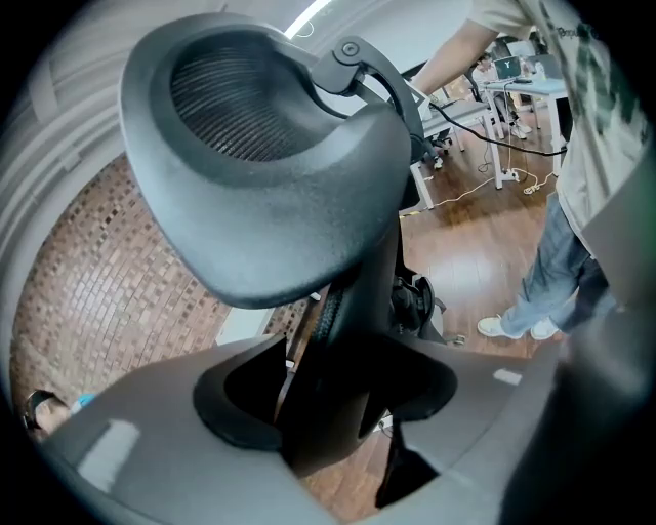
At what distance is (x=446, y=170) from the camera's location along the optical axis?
151.0 cm

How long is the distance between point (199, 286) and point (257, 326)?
67.1 cm

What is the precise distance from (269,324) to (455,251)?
5.431 ft

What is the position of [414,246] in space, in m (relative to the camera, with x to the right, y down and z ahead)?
(0.760, -0.112, 1.264)

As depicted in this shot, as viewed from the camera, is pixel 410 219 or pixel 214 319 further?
pixel 410 219

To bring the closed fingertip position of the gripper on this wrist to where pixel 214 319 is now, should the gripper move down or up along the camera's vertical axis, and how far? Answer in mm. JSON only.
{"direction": "down", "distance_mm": 407}

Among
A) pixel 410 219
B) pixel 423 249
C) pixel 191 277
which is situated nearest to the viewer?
pixel 191 277

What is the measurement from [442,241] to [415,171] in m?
0.648

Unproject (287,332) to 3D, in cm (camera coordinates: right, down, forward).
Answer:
(-40.2, 71.8, 139.8)

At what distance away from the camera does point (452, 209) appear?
117.9cm

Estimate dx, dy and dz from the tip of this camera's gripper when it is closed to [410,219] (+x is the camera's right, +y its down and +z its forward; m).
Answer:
(0.850, -0.467, 1.376)

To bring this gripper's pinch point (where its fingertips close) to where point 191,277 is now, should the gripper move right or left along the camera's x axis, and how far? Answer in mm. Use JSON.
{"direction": "left", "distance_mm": 1026}

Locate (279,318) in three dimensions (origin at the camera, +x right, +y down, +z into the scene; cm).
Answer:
(-46.7, 56.0, 137.2)

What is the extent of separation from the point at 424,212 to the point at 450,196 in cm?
33.0

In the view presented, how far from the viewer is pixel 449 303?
82.0 cm

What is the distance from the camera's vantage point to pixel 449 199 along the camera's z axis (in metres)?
1.260

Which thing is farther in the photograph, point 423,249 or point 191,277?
point 423,249

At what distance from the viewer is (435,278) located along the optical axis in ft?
3.221

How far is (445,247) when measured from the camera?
3.439 feet

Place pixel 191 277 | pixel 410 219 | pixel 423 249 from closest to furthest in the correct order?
pixel 191 277
pixel 423 249
pixel 410 219

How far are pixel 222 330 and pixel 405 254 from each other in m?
1.624

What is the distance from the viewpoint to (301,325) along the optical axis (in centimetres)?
152.6

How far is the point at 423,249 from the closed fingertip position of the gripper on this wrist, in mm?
1339

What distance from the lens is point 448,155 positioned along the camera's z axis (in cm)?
164.5

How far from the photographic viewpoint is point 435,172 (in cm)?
163.9

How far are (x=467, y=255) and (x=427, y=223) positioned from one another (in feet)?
1.746
